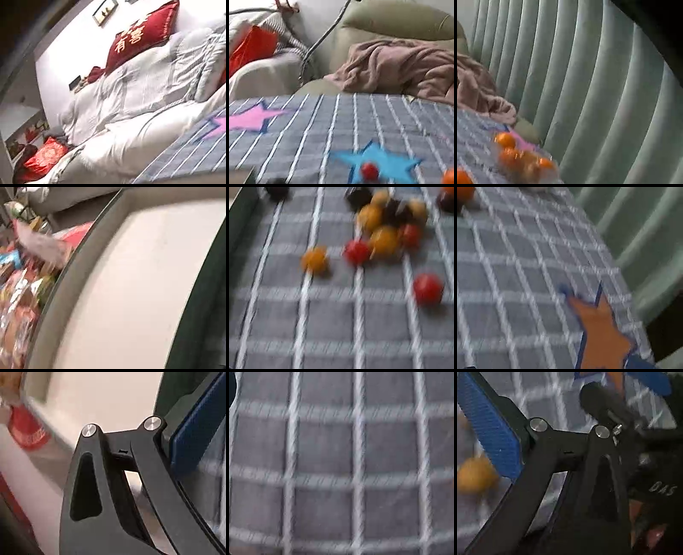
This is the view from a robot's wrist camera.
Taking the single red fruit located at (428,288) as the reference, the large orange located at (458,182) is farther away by 7 cm.
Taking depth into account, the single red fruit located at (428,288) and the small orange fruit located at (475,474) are 13 cm apart.
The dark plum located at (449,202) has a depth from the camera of 24 cm.
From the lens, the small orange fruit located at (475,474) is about 10 cm away.
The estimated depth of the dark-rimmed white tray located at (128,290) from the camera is 18 cm.
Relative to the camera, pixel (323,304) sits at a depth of 19 cm.
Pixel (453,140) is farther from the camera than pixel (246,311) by 19 cm.
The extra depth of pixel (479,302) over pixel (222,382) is 10 cm.
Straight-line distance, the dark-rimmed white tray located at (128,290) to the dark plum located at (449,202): 32 cm.
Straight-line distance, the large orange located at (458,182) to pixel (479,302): 14 cm.
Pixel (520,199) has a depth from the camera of 28 cm.
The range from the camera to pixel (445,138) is 37 cm.
